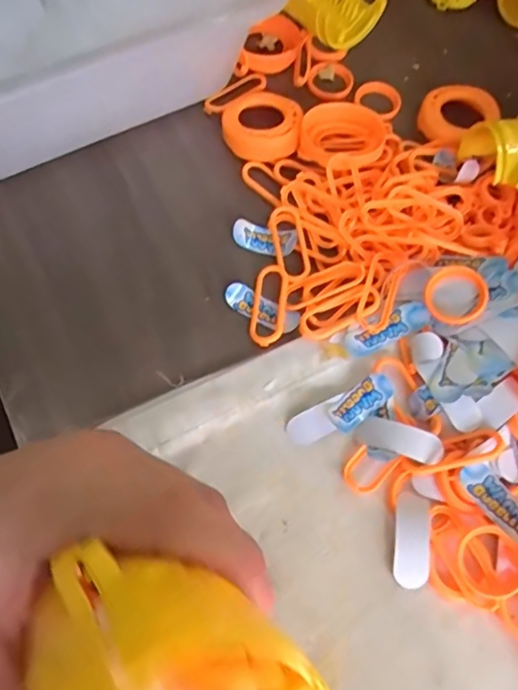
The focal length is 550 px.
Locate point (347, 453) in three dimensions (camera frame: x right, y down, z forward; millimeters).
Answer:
(49, 60, 300)

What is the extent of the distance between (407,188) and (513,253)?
0.079m

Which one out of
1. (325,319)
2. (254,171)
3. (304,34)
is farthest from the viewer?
(304,34)

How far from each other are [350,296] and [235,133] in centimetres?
14.7

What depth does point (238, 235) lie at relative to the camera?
1.155ft

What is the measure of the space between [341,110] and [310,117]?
2.2 cm

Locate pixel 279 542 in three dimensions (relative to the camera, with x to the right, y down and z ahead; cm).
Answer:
(1.0, 10.2, 28.1)

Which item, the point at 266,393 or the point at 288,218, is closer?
the point at 266,393

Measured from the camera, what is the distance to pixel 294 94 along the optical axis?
0.428m

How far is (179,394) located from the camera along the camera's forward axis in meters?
0.309

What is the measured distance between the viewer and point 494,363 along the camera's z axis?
1.016 ft

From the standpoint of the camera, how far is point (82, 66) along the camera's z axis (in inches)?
11.38

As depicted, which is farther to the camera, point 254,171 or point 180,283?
point 254,171

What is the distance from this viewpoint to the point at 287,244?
0.349 meters

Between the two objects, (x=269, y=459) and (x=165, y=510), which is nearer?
(x=165, y=510)

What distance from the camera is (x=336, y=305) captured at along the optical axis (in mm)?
335

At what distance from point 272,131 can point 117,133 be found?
10.8 cm

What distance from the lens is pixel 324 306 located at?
0.333 metres

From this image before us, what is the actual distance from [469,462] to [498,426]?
2.9 cm

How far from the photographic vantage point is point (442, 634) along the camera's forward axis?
26.8 cm

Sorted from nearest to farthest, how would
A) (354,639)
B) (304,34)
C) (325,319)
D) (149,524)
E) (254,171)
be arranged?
1. (149,524)
2. (354,639)
3. (325,319)
4. (254,171)
5. (304,34)

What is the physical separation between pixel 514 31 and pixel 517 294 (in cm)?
28.9

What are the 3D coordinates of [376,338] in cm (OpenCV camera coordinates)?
(7.0, -0.4, 32.6)
